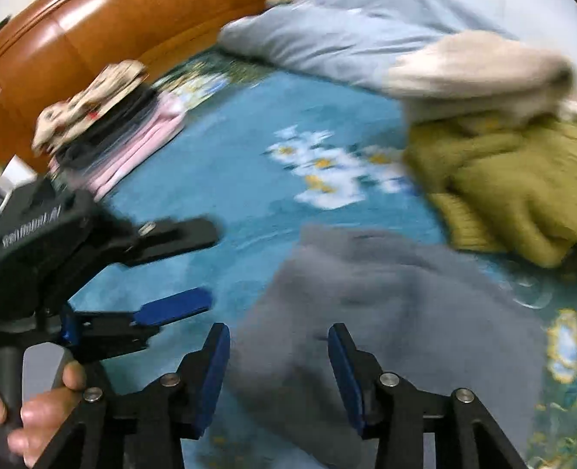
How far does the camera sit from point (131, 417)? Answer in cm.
5 centimeters

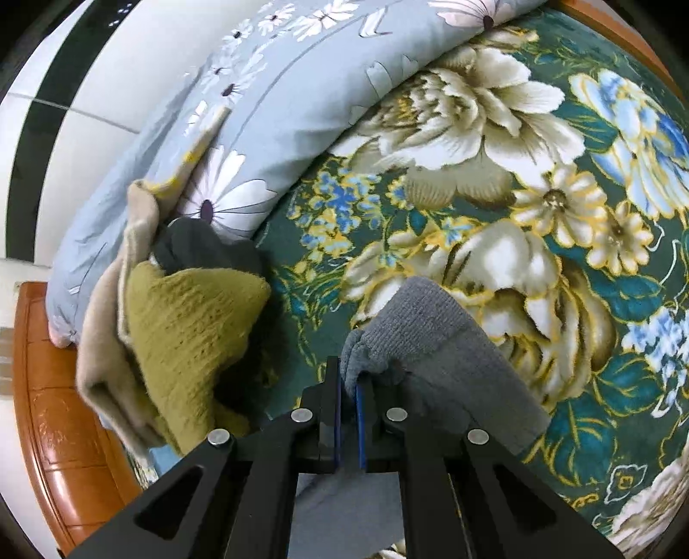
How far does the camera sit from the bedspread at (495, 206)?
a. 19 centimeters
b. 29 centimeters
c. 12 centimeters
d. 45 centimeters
a

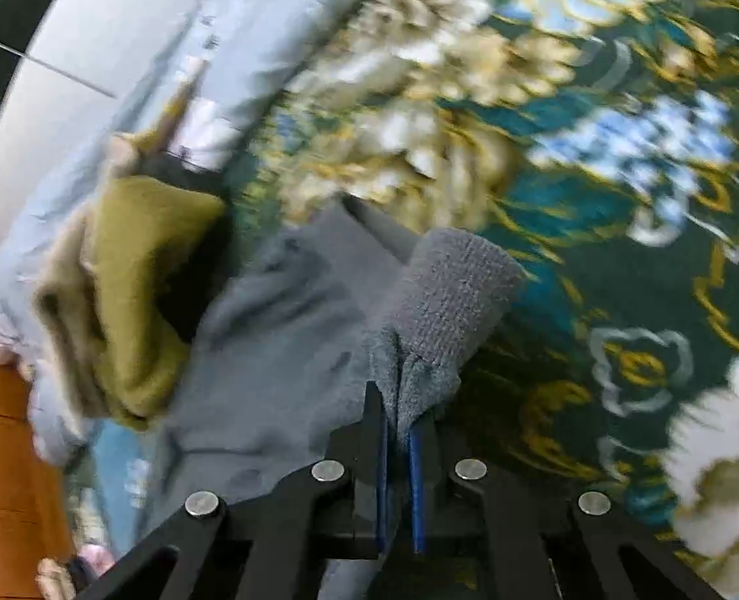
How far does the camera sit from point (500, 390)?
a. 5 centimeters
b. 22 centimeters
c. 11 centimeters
b

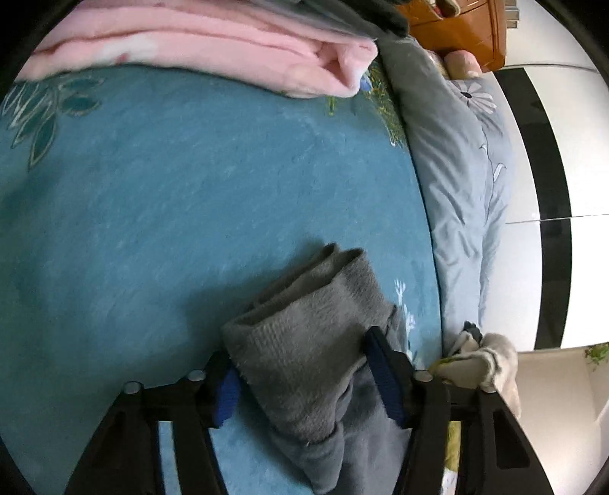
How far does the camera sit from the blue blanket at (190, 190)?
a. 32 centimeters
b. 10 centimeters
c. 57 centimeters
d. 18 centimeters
b

